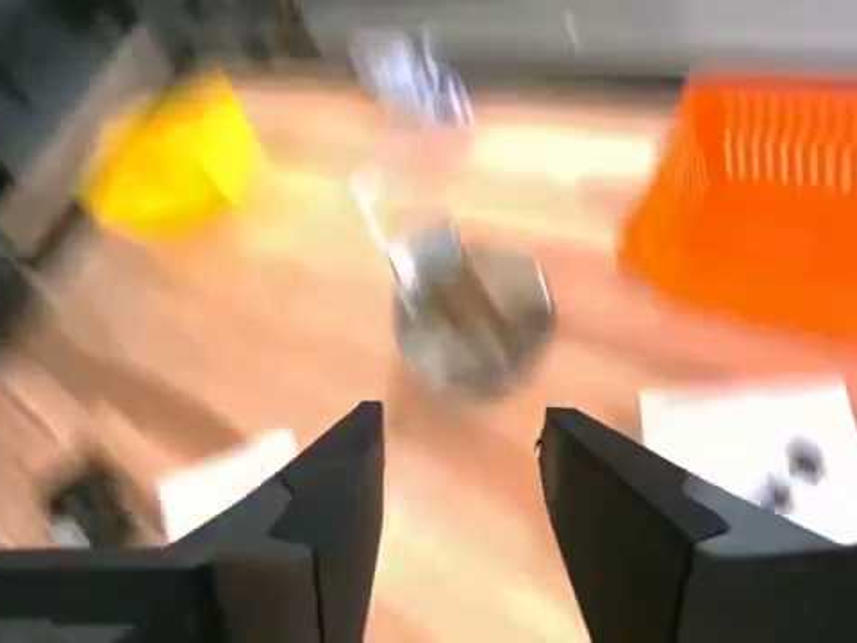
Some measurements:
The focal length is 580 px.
**Question:** Euclidean distance, fingertips → the silver metal dome at column 470, row 320? Roughly is fine. Reply in plain English.
**Answer:** It measures 0.24 m.

